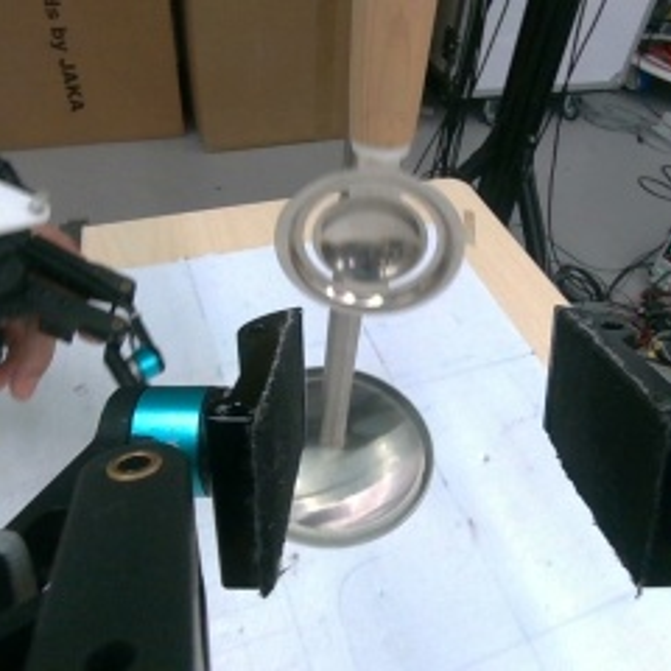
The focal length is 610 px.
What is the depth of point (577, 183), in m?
1.98
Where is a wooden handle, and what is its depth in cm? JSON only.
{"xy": [381, 113], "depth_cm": 18.5}
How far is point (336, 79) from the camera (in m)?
1.87
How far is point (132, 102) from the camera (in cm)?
180.5
